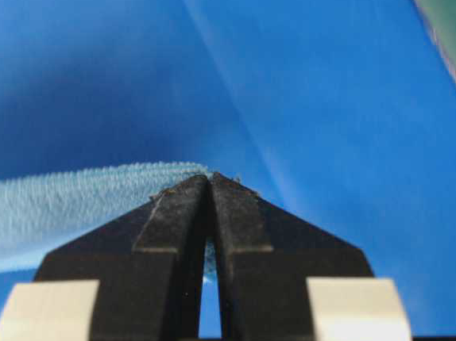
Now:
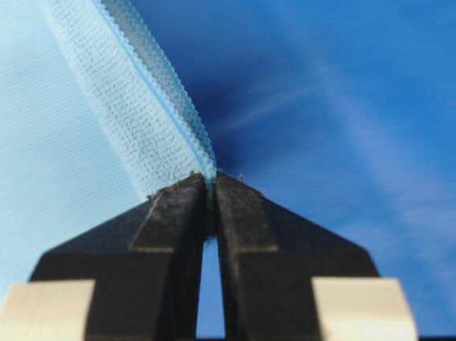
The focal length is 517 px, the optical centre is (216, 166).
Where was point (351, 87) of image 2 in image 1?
[290, 204]
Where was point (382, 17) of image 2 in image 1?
[313, 153]
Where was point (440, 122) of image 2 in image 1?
[357, 232]
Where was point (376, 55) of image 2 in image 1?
[308, 180]
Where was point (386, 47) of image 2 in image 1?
[316, 175]
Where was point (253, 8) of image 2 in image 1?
[217, 144]
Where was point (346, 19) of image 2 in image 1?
[286, 154]
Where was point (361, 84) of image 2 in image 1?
[298, 202]
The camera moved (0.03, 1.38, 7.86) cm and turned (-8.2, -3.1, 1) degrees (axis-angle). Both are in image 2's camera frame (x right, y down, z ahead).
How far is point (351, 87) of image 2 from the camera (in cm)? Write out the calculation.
Match in image 1: (290, 204)
Lens distortion: small
Corrected for the turn = (290, 204) rotated by (8.2, 3.1, -1) degrees = (319, 128)
Shift in y = 128 − 87 = 41 px
Pixels from centre = 128 − 166 = -38 px
Depth = (focal length × move down − pixels from centre × move ahead) / shift = (517 × 1.38 − (-38) × 7.86) / 41 = (713.46 − (-298.68)) / 41 = 1012.14 / 41 = 24.7 cm
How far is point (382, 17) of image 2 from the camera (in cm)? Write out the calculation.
Match in image 1: (313, 153)
Lens distortion: small
Corrected for the turn = (313, 153) rotated by (8.2, 3.1, -1) degrees = (343, 76)
Shift in y = 76 − 17 = 59 px
Pixels from centre = 76 − 166 = -90 px
Depth = (focal length × move down − pixels from centre × move ahead) / shift = (517 × 1.38 − (-90) × 7.86) / 59 = (713.46 − (-707.4)) / 59 = 1420.86 / 59 = 24.1 cm
